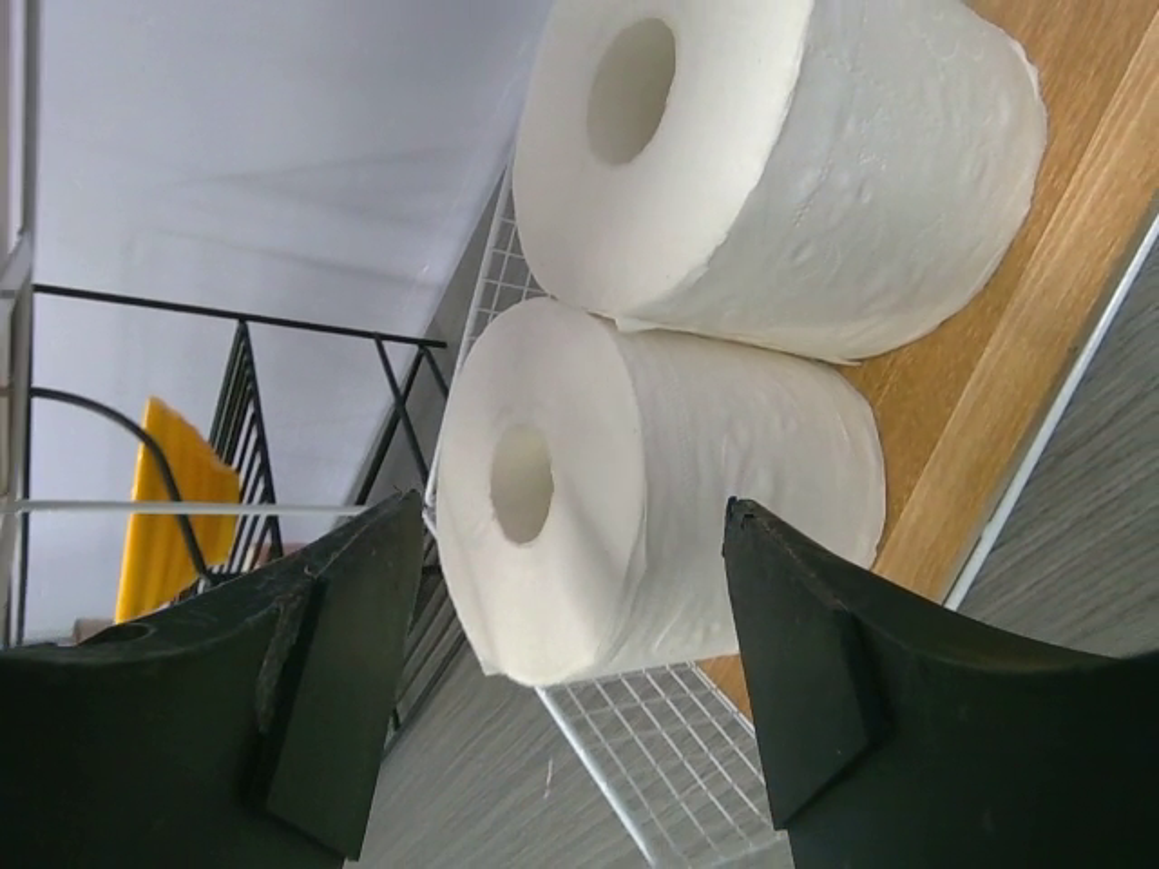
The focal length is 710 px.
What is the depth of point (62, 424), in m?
0.533
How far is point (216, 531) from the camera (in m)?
0.376
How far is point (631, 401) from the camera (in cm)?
16.7
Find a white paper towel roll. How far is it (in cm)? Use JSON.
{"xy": [799, 176], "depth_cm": 14.7}
